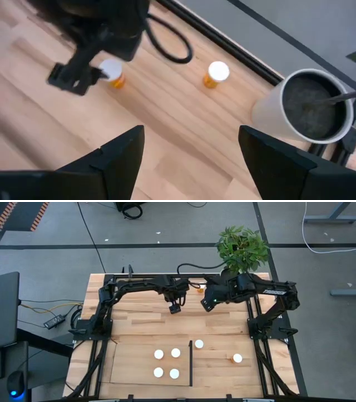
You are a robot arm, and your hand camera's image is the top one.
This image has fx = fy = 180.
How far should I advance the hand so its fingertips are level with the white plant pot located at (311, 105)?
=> 8 inches
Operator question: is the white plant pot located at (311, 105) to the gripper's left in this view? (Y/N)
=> N
